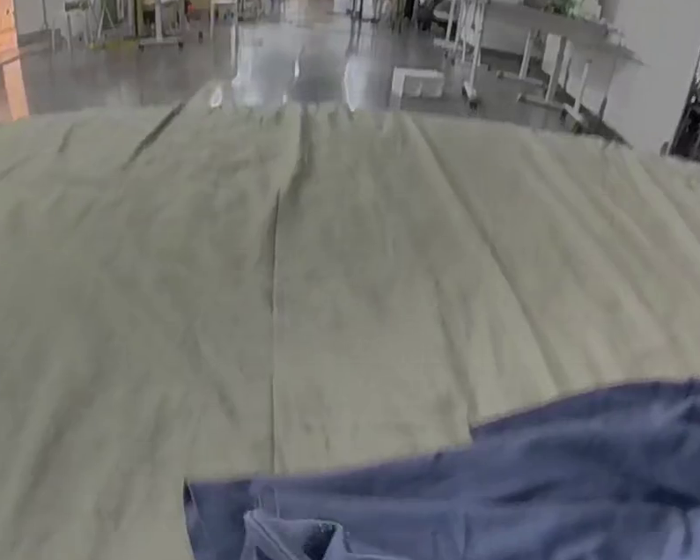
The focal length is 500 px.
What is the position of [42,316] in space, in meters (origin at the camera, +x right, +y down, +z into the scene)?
(-0.248, 0.022, 0.356)

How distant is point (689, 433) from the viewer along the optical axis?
0.271 m

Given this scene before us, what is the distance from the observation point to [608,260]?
20.85 inches

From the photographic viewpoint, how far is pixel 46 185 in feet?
1.874

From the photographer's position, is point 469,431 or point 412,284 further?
point 412,284

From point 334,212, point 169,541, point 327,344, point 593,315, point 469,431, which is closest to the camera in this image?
point 169,541

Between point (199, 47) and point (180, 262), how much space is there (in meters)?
5.008

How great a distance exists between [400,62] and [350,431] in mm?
4606

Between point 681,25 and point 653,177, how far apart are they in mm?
2287

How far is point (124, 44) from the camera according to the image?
15.525 feet

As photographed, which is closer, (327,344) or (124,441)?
(124,441)

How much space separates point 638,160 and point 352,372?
89.8cm

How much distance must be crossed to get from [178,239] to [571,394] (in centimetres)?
37.3

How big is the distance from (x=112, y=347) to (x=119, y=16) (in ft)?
21.649

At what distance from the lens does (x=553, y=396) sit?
0.340 m

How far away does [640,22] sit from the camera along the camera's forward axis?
269.5 centimetres

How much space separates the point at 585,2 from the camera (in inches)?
121.66

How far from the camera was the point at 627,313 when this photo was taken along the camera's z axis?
445mm

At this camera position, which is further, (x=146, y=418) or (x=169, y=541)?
(x=146, y=418)

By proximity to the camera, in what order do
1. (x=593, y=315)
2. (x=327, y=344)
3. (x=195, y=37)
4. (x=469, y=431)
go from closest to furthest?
1. (x=469, y=431)
2. (x=327, y=344)
3. (x=593, y=315)
4. (x=195, y=37)

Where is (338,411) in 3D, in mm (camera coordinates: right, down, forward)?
(-7, 83, 308)

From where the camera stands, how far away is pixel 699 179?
927mm

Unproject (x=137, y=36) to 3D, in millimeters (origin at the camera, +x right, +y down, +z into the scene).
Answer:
(-2283, -2807, 4929)
